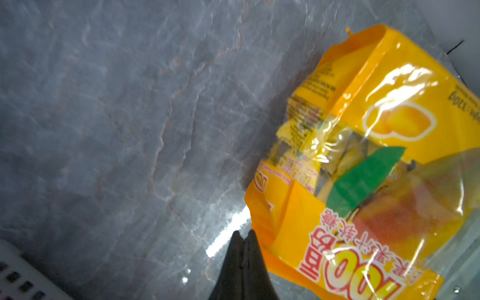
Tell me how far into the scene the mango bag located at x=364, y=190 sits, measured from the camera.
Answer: about 10.1 centimeters
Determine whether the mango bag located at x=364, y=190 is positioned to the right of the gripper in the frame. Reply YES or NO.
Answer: YES
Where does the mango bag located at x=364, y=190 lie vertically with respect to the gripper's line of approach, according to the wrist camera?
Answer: 2.1 centimeters up
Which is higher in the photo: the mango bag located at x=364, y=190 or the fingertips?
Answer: the mango bag located at x=364, y=190
